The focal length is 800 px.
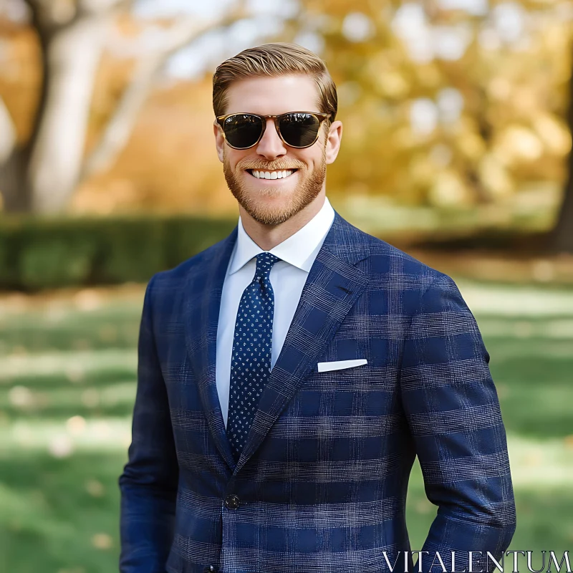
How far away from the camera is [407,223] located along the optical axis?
27984 millimetres

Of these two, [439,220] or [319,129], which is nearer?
[319,129]

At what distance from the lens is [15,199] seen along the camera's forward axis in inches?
681

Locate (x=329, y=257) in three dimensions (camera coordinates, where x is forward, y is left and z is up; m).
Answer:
(2.20, -0.12, 0.08)

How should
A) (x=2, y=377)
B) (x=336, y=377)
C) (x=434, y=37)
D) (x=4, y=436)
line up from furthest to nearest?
(x=434, y=37) → (x=2, y=377) → (x=4, y=436) → (x=336, y=377)

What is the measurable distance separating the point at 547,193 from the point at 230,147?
95.7 ft

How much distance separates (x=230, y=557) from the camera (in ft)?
6.86

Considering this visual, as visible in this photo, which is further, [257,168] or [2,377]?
[2,377]

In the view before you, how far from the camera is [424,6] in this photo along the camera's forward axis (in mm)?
21516

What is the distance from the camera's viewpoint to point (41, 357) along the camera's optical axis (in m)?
9.31

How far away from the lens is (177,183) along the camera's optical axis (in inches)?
957

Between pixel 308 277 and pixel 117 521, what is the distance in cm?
345

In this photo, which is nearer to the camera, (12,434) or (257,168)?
(257,168)

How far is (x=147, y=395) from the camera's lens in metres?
2.38

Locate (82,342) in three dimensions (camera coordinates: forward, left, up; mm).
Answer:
(10094, 2570, -700)

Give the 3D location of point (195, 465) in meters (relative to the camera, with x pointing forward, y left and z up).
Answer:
(2.18, 0.25, -0.49)

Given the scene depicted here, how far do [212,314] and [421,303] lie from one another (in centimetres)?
58

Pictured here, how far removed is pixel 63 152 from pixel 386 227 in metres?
12.0

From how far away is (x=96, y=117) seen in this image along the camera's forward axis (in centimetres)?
2286

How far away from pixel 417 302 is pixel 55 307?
37.5 ft

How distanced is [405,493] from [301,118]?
106 centimetres

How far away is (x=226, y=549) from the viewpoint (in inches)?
82.4

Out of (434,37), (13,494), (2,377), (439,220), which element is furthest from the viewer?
(439,220)
